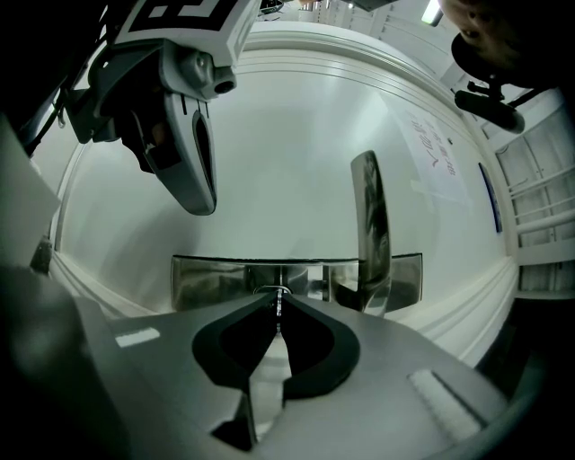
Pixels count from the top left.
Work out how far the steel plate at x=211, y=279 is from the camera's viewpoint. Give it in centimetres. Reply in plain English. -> It's 13.4 cm away.
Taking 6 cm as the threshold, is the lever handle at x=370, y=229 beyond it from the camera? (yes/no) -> Yes
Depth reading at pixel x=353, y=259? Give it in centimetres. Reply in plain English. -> 14.7 cm.
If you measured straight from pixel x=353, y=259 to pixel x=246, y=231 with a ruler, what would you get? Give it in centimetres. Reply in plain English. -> roughly 12.9 cm
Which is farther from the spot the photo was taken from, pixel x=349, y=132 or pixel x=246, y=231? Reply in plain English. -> Pixel x=349, y=132 is more distant.
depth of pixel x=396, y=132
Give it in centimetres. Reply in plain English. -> 18.8 cm, roughly.
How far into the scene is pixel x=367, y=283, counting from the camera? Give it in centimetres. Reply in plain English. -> It's 8.3 cm away.
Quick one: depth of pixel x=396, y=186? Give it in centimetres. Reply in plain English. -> It's roughly 16.6 cm from the lens.
